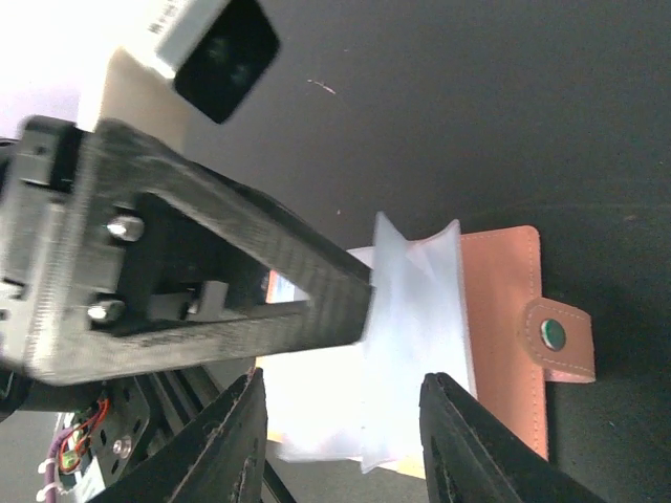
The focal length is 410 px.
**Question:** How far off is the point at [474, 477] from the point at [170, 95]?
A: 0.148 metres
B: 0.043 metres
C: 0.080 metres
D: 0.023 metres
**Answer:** A

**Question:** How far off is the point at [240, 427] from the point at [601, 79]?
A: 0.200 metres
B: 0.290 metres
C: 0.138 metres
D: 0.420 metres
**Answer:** A

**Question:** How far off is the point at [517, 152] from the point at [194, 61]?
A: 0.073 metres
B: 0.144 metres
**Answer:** B

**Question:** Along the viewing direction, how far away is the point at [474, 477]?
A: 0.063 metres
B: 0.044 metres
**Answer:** A

